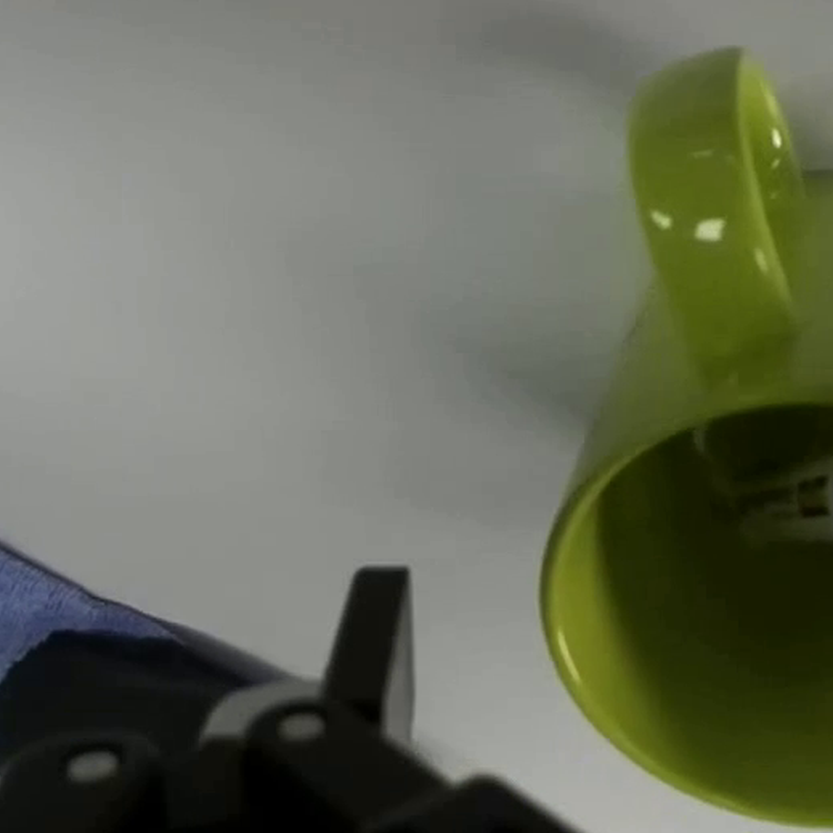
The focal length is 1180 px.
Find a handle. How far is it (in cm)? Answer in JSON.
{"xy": [710, 142], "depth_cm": 16.8}
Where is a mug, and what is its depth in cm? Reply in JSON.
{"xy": [803, 674], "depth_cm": 23.0}
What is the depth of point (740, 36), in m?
0.23
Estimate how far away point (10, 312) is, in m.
0.31
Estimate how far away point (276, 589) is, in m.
0.34
